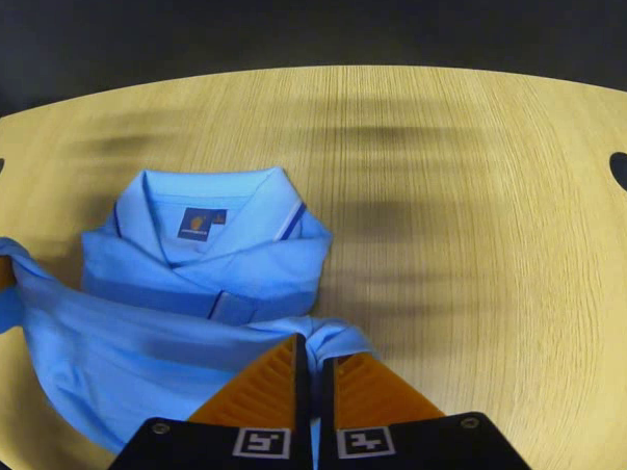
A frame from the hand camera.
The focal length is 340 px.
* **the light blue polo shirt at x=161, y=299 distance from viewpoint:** 0.238 metres
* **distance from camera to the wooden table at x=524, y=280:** 0.218 metres
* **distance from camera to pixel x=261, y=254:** 0.236 metres
